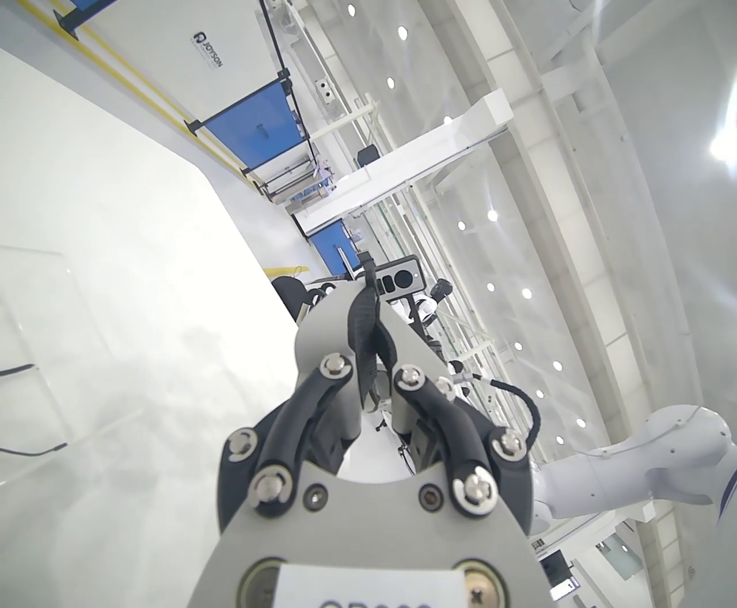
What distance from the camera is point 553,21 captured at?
241.1cm

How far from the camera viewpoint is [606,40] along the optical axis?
6.665 feet

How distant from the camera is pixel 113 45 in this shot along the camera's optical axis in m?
1.536

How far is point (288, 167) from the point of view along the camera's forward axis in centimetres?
415.7

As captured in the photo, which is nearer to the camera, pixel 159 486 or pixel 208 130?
pixel 159 486

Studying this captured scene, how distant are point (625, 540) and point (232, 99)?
28.303ft

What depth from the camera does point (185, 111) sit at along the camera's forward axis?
7.695ft

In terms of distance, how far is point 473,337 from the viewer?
605.3cm

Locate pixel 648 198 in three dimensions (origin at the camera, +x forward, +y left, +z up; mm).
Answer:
(2446, -2633, 1015)

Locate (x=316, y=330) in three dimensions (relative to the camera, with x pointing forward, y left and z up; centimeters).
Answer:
(10.0, 2.1, -1.0)

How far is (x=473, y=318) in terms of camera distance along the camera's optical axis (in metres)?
5.951

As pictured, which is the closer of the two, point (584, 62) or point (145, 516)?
point (145, 516)

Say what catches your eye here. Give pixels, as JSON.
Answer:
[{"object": "black zip tie", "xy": [364, 262]}]

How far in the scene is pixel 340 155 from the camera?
5247mm

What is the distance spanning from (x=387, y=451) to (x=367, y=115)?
5.500 m

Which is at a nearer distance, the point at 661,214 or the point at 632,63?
the point at 632,63

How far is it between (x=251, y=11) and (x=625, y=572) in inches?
349.91

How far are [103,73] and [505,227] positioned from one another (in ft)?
15.806
